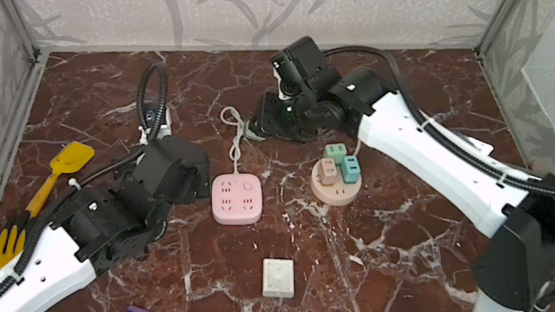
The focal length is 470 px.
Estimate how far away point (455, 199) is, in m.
0.51
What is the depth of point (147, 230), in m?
0.53
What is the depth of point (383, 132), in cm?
55.2
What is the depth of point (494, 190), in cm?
48.1
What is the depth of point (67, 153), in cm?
102.9
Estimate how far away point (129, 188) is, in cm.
54.7
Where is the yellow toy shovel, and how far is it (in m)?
(66, 160), 1.015 m
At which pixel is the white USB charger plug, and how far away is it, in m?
(277, 276), 0.844 m
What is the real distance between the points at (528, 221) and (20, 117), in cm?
104.8
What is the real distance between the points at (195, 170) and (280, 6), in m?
0.71
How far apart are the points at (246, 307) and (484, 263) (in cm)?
46.2
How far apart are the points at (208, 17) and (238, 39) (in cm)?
10.1
